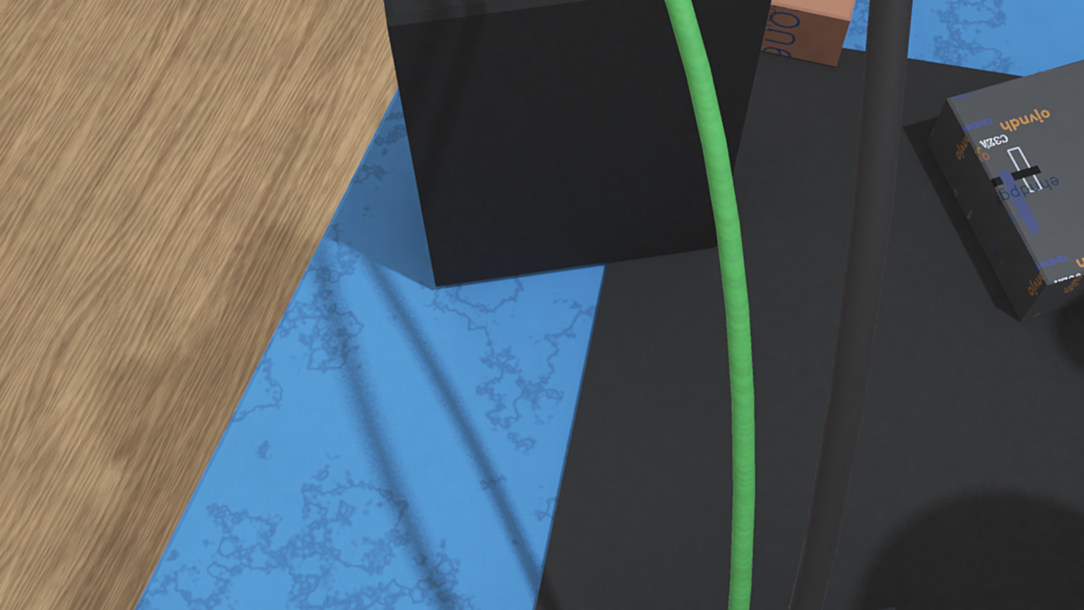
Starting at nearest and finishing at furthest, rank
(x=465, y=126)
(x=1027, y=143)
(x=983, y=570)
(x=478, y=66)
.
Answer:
(x=478, y=66), (x=465, y=126), (x=983, y=570), (x=1027, y=143)

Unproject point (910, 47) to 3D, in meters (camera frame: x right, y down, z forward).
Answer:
(0.137, -0.096, 0.504)

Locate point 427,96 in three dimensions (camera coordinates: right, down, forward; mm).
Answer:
(-30, -55, 358)

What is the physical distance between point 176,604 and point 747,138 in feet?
0.819

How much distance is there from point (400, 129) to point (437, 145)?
4.52 inches

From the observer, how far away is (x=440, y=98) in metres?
0.360

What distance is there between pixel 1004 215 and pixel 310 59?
112.4 centimetres

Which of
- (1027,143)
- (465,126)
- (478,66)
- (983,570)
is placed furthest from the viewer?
(1027,143)

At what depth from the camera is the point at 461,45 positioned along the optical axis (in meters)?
0.341

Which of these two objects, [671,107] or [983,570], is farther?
[983,570]

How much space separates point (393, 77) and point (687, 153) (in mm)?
1086

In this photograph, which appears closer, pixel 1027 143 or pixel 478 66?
pixel 478 66

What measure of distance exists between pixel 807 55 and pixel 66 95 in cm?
113.7

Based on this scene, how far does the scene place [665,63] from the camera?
0.361m

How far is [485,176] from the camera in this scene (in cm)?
39.9

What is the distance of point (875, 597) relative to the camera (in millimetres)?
413

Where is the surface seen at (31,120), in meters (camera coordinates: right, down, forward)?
(-0.541, -0.196, 1.435)

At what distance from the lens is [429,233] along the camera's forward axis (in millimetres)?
425

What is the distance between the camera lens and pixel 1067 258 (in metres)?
0.430

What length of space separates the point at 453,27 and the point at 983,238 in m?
0.219

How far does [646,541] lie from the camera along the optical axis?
0.422 m

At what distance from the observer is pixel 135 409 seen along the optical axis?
1.292 meters
